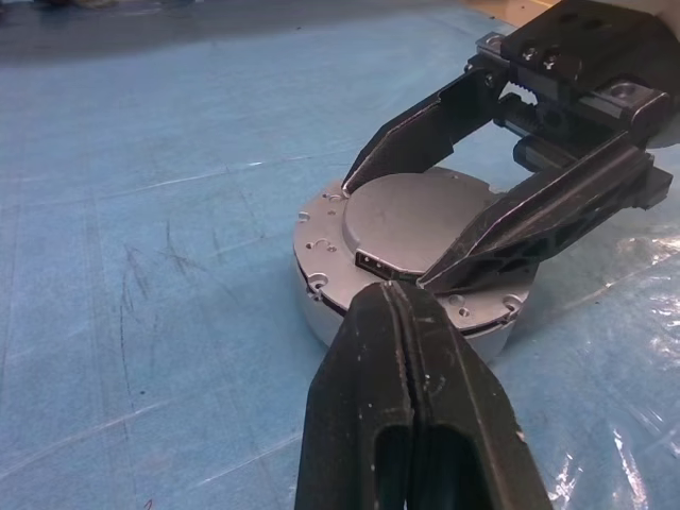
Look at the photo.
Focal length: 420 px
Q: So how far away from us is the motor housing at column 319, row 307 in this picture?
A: That's 14.4 centimeters.
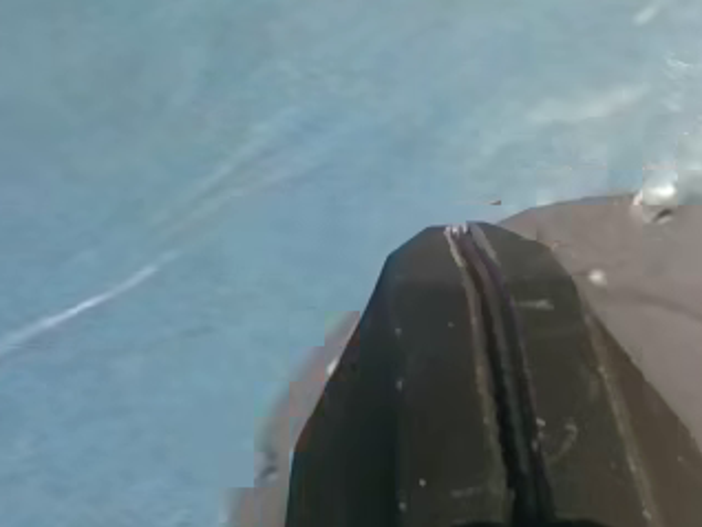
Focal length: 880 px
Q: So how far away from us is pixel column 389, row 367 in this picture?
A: That's 7.2 centimeters.
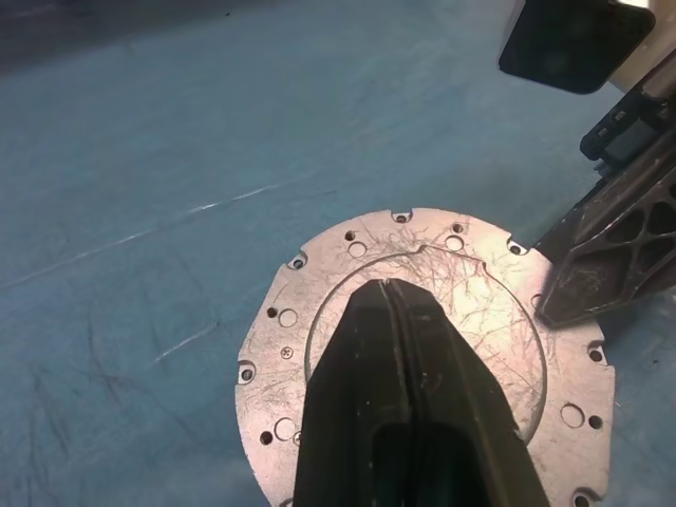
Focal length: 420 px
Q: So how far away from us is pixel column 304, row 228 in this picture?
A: That's 19.6 centimeters.
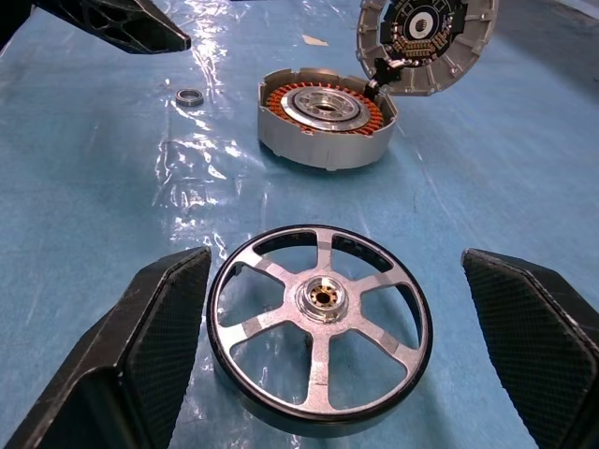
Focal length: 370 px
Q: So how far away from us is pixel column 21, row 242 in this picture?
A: That's 16.3 centimeters.
